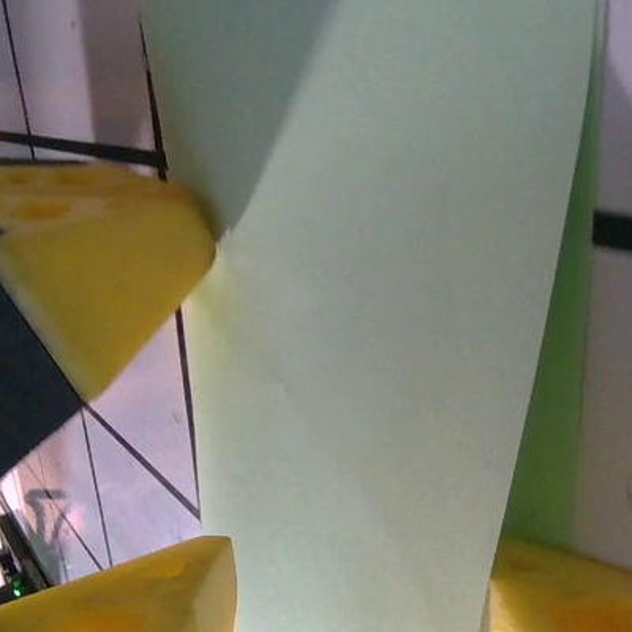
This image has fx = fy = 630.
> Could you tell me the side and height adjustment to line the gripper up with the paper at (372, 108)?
Move 4 mm to the right and 62 mm up to align with the paper at (372, 108).
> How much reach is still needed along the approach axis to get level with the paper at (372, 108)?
That'd be 25 mm.
